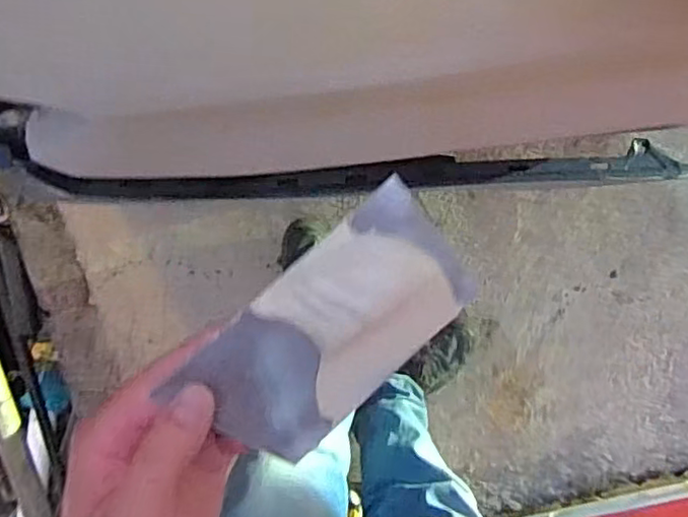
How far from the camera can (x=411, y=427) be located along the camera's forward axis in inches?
41.41

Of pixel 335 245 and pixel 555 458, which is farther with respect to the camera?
pixel 555 458

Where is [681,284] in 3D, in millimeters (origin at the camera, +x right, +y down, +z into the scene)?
(673, 52, 1249)

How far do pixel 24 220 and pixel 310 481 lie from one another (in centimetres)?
86.5

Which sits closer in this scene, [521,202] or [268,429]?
[268,429]

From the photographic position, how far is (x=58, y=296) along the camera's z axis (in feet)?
4.532

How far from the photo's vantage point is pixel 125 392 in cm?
29.3

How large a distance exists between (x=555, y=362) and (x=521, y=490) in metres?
0.286

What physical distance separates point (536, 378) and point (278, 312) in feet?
3.746

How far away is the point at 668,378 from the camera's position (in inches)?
51.32

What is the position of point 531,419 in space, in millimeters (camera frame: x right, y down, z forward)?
(391, 332, 1351)

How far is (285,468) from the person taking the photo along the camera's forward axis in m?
0.824

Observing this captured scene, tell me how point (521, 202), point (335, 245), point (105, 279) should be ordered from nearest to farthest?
point (335, 245), point (521, 202), point (105, 279)

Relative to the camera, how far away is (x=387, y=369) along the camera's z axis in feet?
1.021

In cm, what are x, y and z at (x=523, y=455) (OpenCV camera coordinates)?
(37.7, 40.7, 136.7)

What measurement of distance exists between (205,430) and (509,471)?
47.66 inches

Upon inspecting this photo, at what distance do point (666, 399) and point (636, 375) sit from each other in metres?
0.082

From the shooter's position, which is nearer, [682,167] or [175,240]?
[682,167]

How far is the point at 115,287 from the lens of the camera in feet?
4.530

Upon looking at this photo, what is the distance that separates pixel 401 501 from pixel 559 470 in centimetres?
62.0

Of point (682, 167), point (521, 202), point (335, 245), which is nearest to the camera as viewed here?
point (335, 245)

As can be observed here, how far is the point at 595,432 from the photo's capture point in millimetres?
1348

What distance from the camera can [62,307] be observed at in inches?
54.50
